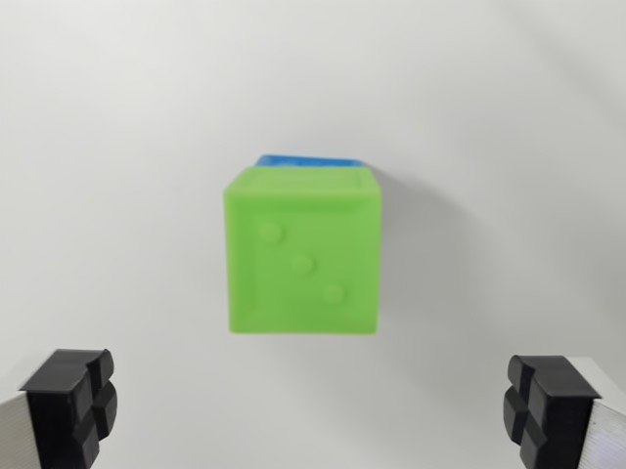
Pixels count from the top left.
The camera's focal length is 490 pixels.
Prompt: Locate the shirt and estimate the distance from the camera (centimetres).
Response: I'd need a view that shows the shirt, and this one doesn't.

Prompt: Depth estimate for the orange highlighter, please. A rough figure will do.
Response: This image doesn't seem to have an orange highlighter in it.

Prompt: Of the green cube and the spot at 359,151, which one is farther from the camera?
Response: Between the spot at 359,151 and the green cube, the one lying at greater depth is the spot at 359,151.

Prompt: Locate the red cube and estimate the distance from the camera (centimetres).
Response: I can't answer that: there isn't a red cube in the photo.

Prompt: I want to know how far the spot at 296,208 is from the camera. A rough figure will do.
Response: In camera coordinates, the spot at 296,208 has a depth of 17 centimeters.

